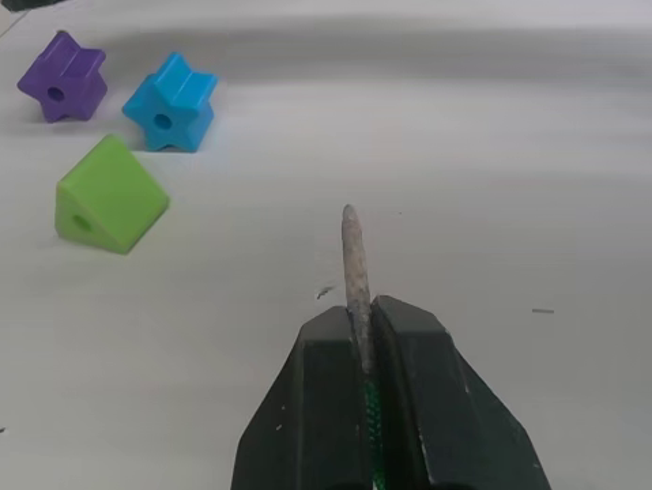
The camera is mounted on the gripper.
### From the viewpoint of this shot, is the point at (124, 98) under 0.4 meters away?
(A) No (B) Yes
(B)

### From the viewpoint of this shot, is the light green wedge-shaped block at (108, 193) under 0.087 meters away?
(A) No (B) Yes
(A)

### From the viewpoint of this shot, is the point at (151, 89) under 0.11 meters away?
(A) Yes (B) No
(B)

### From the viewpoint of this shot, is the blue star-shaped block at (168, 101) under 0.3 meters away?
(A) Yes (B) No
(A)

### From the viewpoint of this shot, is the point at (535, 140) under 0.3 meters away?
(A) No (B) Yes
(B)

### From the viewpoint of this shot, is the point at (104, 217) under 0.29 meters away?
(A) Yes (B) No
(A)

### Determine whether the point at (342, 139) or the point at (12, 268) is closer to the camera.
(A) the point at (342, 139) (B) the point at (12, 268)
(B)

